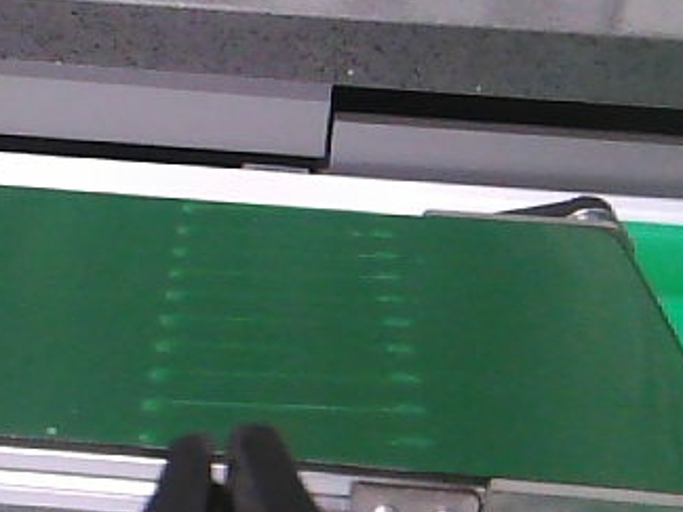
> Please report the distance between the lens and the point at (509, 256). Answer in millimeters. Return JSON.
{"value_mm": 392}
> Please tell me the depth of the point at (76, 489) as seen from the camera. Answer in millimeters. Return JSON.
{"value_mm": 276}
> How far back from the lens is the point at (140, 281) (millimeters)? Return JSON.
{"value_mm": 351}
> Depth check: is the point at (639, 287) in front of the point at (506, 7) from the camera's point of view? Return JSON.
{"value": true}
